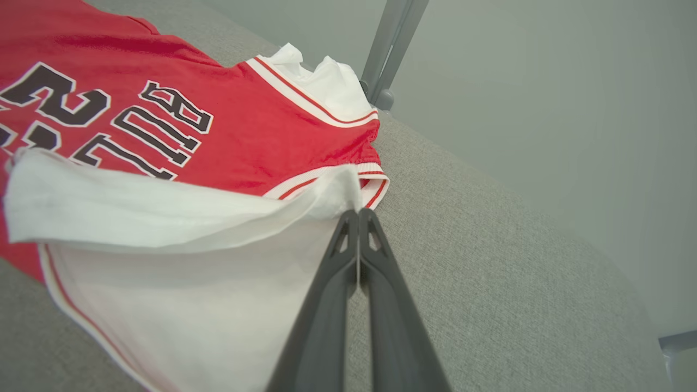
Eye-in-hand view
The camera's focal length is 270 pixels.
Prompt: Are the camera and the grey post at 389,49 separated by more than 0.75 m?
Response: Nope

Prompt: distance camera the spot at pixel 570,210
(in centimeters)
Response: 58.7 cm

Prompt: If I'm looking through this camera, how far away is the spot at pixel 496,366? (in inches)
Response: 7.2 in

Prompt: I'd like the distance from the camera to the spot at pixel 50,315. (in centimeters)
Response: 12.5 cm

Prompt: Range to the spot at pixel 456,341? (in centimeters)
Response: 18.3 cm

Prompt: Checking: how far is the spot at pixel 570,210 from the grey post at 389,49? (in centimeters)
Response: 53.7 cm

